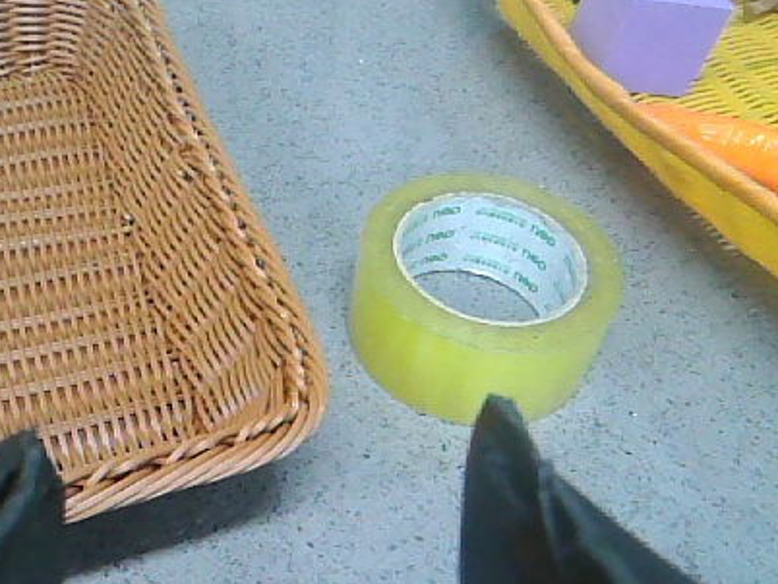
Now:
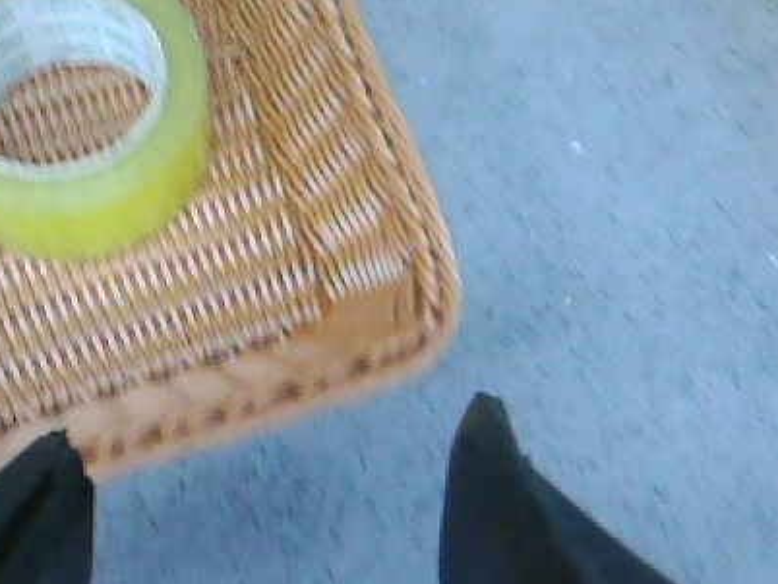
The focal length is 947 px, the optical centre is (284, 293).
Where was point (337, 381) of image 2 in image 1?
[201, 456]
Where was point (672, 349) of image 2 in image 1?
hidden
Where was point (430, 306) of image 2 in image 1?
[298, 392]
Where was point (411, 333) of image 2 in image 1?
[278, 416]
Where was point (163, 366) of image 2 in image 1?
hidden
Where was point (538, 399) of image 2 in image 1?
[417, 531]
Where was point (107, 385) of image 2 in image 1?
out of view
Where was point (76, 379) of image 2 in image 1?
out of view
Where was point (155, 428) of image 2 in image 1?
hidden
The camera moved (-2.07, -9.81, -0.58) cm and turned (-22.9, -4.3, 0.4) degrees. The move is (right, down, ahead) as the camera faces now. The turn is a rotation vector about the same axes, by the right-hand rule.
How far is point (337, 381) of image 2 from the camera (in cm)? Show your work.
Match in image 1: (201, 456)
Lens distortion: small
Without the rotation = (201, 456) rotated by (22.9, 4.3, -0.4) degrees = (272, 72)
Shift in y = 72 - 381 = -309 px
Pixels from centre = 72 - 293 = -221 px
Depth = (focal length * move down - pixels from centre * move ahead) / shift = (947 * (-9.81) - (-221) * (-0.58)) / (-309) = (-9290.07 - 128.18) / (-309) = -9418.25 / (-309) = 30.5 cm
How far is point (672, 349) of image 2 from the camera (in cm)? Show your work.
Match in image 1: hidden, so can't triangulate
Depth by eye: about 37.6 cm
